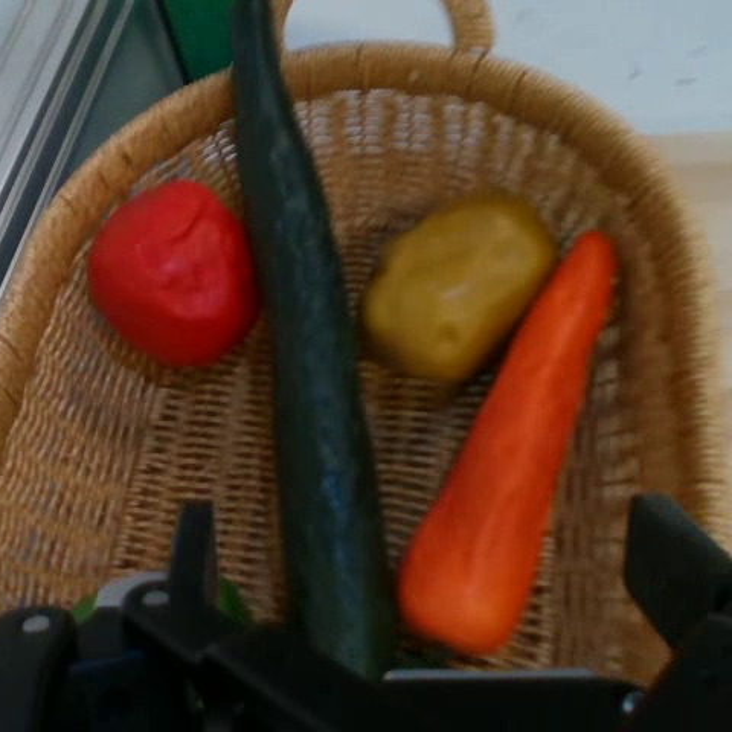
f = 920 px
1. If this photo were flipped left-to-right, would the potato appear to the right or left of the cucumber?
left
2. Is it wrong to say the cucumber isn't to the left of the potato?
yes
